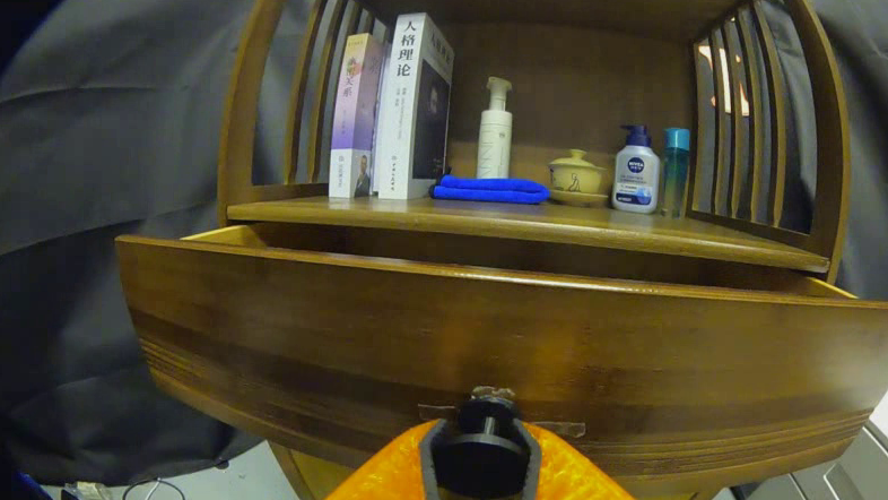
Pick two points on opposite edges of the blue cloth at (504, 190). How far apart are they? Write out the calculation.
Physical span: about 13.2 cm
Opposite edges: (435, 187), (548, 192)
Span in pixels = sqrt((548 - 435)^2 + (192 - 187)^2) = 113 px
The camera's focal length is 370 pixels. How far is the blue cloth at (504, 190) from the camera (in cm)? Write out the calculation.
Depth = focal length * physical span / span in pixels = 370 * 13.2 / 113 = 43.2 cm
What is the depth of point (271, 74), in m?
0.702
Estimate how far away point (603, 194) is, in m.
0.504
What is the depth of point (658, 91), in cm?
48.5
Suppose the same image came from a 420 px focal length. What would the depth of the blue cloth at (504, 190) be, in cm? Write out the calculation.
Depth = focal length * physical span / span in pixels = 420 * 13.2 / 113 = 49.1 cm
